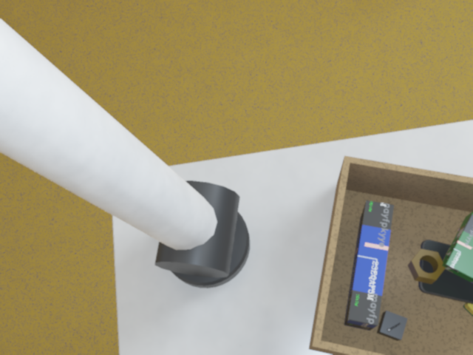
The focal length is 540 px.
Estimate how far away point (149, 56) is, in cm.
184.6
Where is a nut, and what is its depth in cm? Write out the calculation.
Position in the image: (431, 259)
Opposite edges: (415, 280), (437, 252)
Apparent size = √((437 - 415)² + (280 - 252)²) = 36 px
Real size ≈ 4.8 cm
Depth = focal length × real size / apparent size = 540 × 4.8 / 36 = 72.0 cm
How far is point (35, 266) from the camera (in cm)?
163.3
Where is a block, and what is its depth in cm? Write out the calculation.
Position in the image: (390, 322)
Opposite edges: (388, 337), (396, 314)
Apparent size = √((396 - 388)² + (337 - 314)²) = 24 px
Real size ≈ 3.3 cm
Depth = focal length × real size / apparent size = 540 × 3.3 / 24 = 74.2 cm
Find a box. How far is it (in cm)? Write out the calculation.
Position in the image: (369, 266)
Opposite edges: (353, 263), (385, 268)
Apparent size = √((385 - 353)² + (268 - 263)²) = 32 px
Real size ≈ 4.6 cm
Depth = focal length × real size / apparent size = 540 × 4.6 / 32 = 77.6 cm
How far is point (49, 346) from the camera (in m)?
1.550
